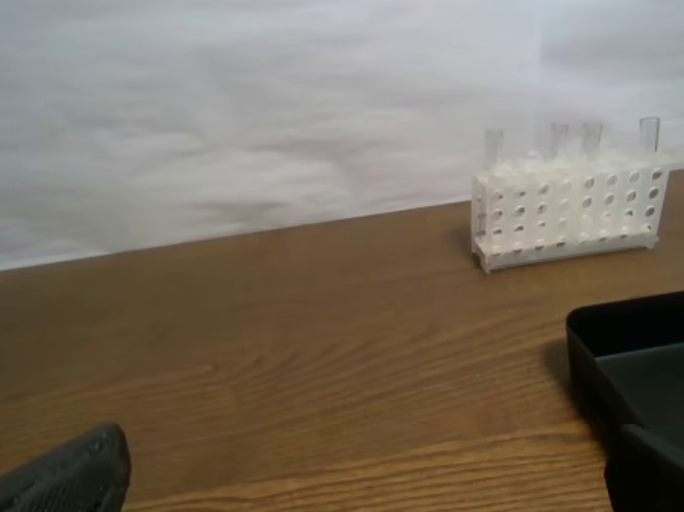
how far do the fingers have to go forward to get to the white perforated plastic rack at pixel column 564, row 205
383mm

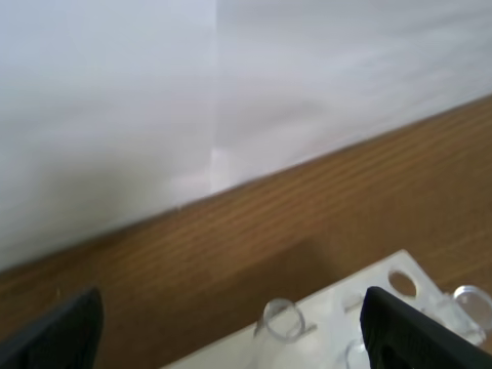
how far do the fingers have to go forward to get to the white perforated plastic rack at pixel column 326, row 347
36mm

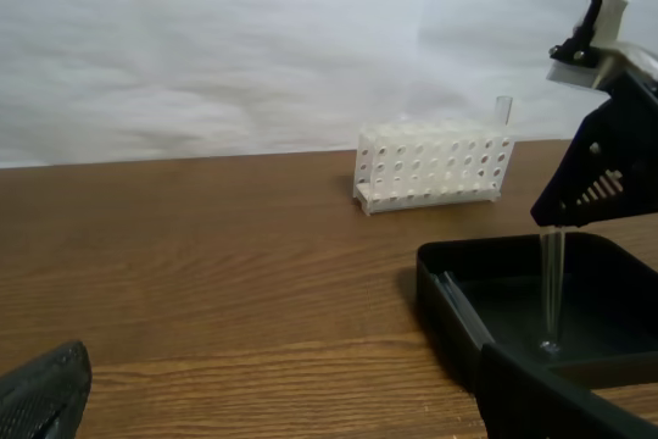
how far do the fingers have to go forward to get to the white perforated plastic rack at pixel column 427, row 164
384mm

